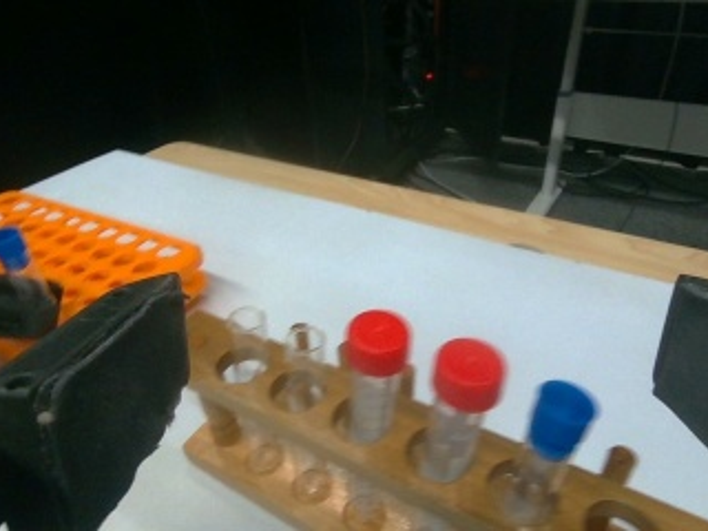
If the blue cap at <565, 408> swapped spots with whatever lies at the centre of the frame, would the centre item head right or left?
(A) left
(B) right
(B)
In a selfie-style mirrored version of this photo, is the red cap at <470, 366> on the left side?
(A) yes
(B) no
(A)
